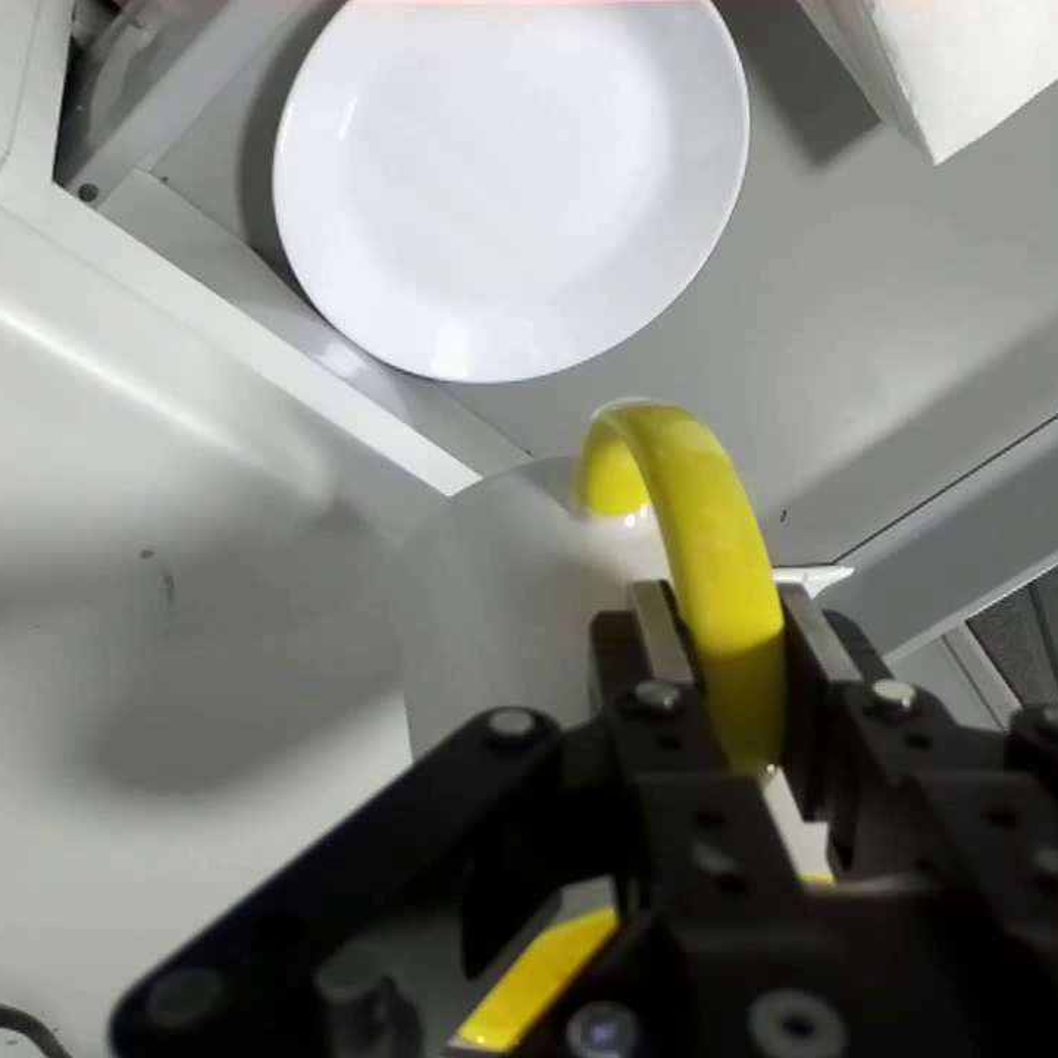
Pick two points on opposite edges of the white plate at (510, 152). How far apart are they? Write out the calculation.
Real span ≈ 18.8 cm
Opposite edges: (274, 191), (736, 191)
Span in the image = 736 - 274 = 462 px
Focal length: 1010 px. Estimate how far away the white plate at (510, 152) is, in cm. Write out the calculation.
Distance from the camera = focal length · real span / span in the image = 1010 · 18.8 / 462 = 41.1 cm
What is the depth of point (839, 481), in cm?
61.2
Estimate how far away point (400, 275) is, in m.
0.420
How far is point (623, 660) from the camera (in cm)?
14.5
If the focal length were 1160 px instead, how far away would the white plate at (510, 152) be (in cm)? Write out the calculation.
Distance from the camera = focal length · real span / span in the image = 1160 · 18.8 / 462 = 47.2 cm
